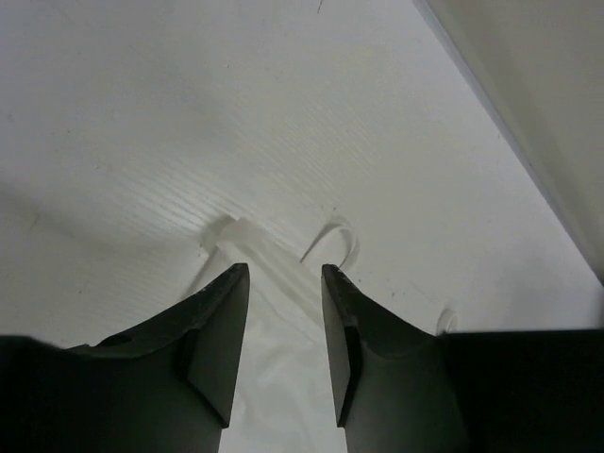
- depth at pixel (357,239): 27 centimetres
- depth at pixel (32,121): 16 centimetres
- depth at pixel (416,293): 32 centimetres
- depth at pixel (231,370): 13 centimetres
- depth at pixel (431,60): 30 centimetres
